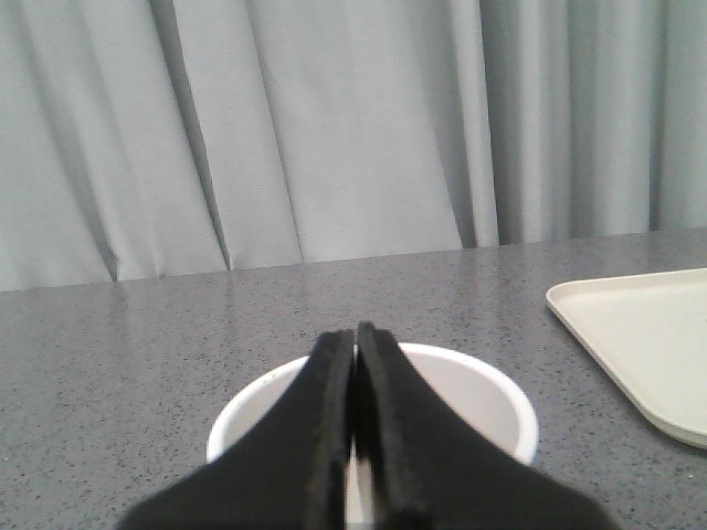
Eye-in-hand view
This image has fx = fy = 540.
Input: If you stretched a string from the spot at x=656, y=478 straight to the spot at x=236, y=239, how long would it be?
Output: about 19.3 inches
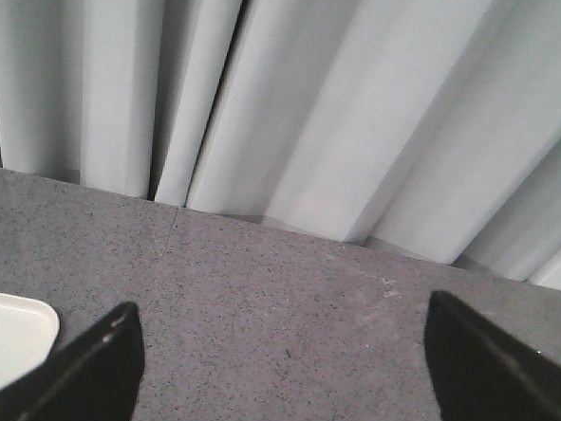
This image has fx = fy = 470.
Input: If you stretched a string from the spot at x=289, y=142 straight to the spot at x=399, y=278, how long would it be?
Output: about 9.9 inches
